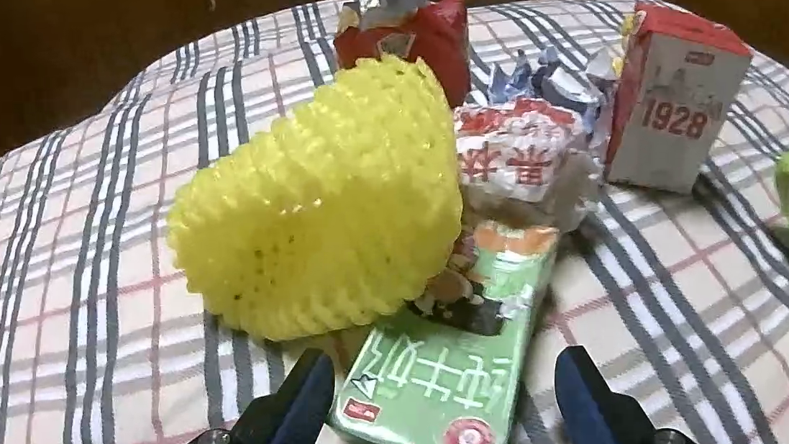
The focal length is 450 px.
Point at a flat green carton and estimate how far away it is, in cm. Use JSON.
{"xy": [433, 395], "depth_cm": 11.3}
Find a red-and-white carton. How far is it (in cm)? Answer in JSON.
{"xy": [673, 106], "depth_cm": 16.5}
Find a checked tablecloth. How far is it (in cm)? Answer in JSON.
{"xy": [642, 287], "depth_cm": 16.6}
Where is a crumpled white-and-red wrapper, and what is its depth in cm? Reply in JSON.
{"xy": [518, 157], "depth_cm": 13.9}
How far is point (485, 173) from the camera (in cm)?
13.9
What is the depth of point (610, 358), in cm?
14.8
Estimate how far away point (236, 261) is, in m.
0.124
